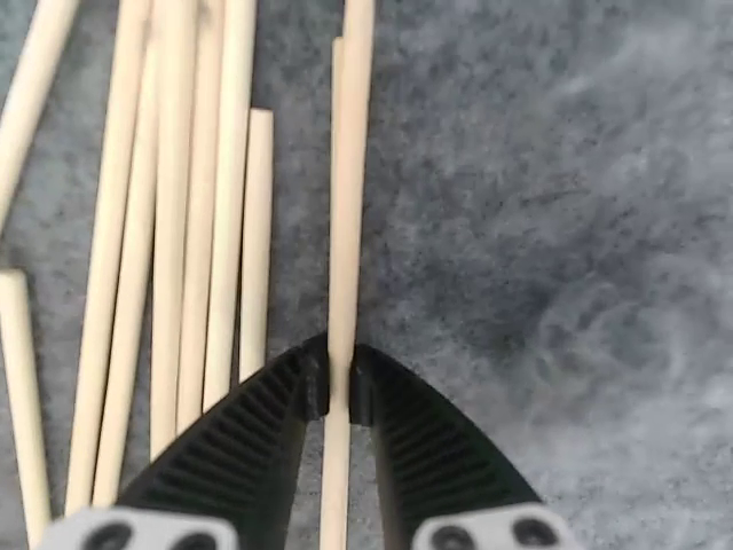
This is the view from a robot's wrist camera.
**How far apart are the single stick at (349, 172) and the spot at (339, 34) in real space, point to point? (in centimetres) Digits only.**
2.7

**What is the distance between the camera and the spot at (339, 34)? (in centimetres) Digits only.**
10.3

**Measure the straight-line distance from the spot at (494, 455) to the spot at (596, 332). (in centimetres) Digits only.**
4.9

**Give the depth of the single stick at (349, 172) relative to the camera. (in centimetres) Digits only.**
10.6

